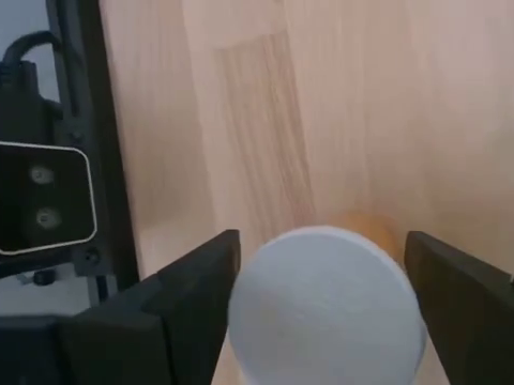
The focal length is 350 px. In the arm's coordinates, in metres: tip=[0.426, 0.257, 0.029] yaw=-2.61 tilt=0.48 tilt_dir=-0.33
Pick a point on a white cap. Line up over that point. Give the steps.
White cap: at (324, 299)
Going straight down, the gripper lands at: (328, 252)
Gap right in the picture: about 0.007 m
Gap up in the picture: about -0.004 m
Picture right, in the arm's axes = (cos(yaw), sin(yaw)) = (cos(-2.61), sin(-2.61)) = (-0.862, -0.507)
Picture up, in the arm's axes = (-sin(yaw), cos(yaw)) = (0.507, -0.862)
Move = gap right * picture right + gap up * picture up = 0.007 * (-0.862, -0.507) + (-0.004) * (0.507, -0.862) = (-0.008, 0.000) m
Target = tip + move = (0.426, 0.257) + (-0.008, 0.000) = (0.418, 0.257) m
Distance to move = sqrt((-0.008)^2 + 0.000^2) = 0.008 m
Lined up before moving (within 0.02 m)? 0.008 < 0.02, so yes
